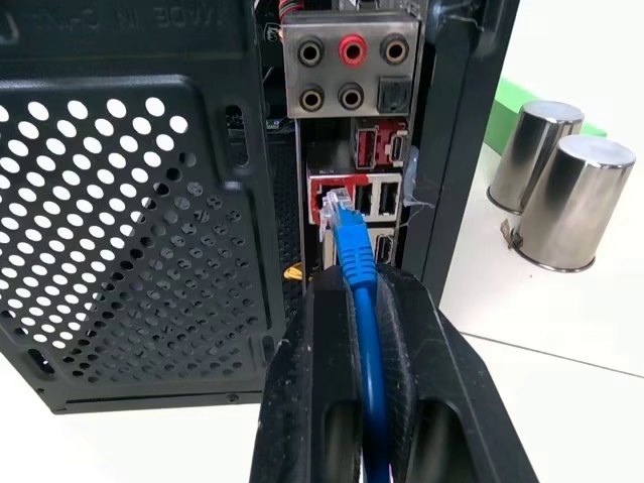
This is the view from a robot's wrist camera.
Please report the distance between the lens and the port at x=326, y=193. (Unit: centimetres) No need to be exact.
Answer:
approximately 14 cm
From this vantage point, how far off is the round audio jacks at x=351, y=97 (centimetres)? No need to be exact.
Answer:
approximately 12 cm
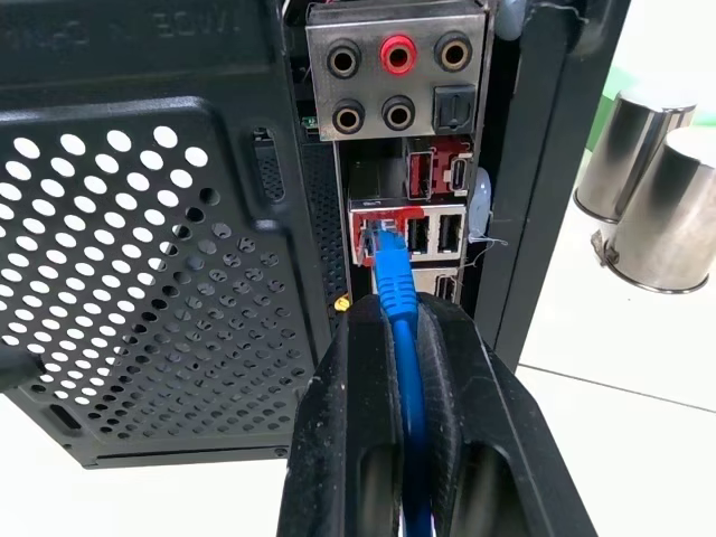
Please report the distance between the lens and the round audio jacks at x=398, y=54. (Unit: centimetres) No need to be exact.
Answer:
approximately 10 cm
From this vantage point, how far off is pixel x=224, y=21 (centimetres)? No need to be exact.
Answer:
approximately 9 cm
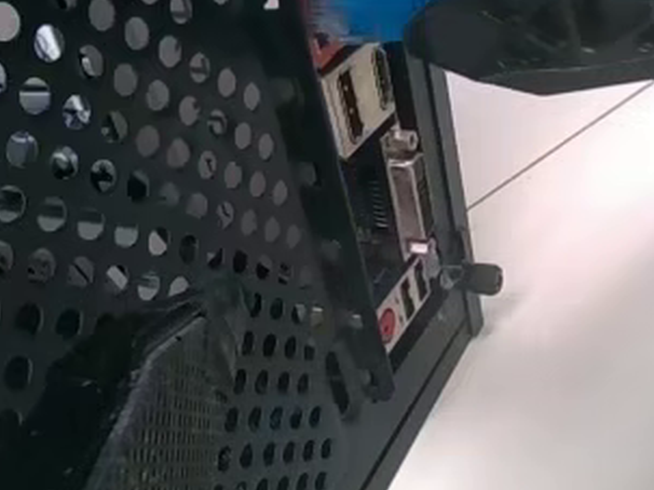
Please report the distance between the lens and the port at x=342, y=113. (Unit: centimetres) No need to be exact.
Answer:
approximately 19 cm
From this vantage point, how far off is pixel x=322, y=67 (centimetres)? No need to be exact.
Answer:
approximately 18 cm
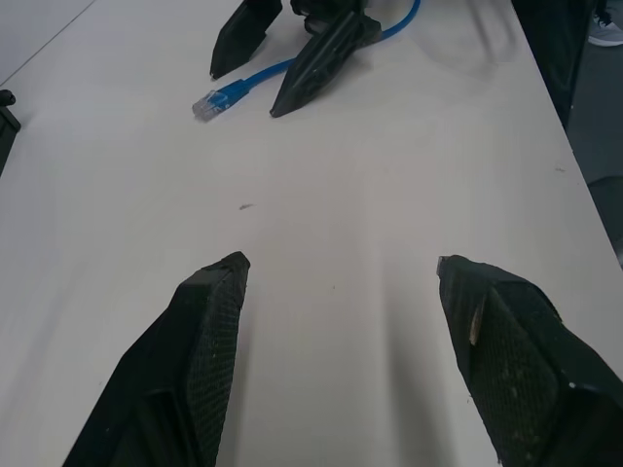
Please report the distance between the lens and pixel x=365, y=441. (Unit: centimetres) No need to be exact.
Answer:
approximately 12 cm
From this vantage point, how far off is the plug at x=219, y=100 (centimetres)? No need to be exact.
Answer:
approximately 23 cm
